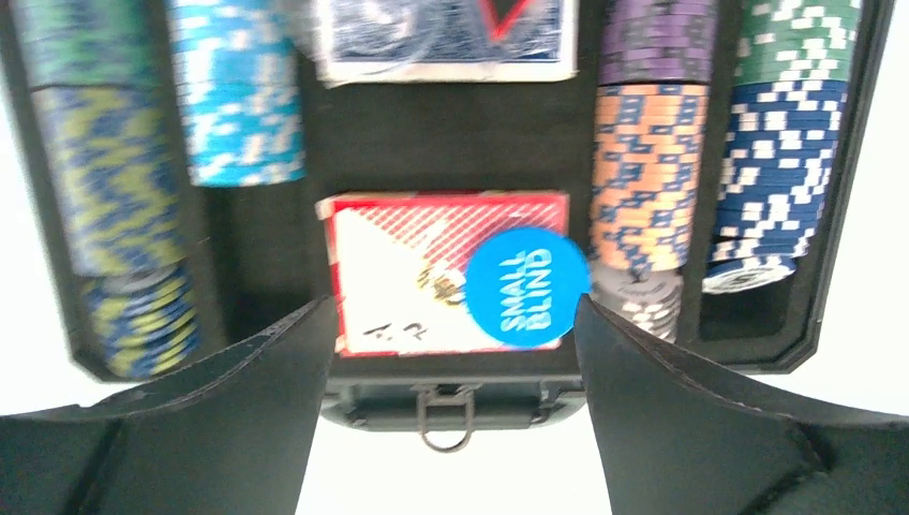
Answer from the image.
lateral delta fingertips to the blue disc at (x=528, y=276)
In centimetres, please. -> 2.9 right
Depth reading at the blue disc at (x=528, y=276)? In centimetres, please. -> 17.9
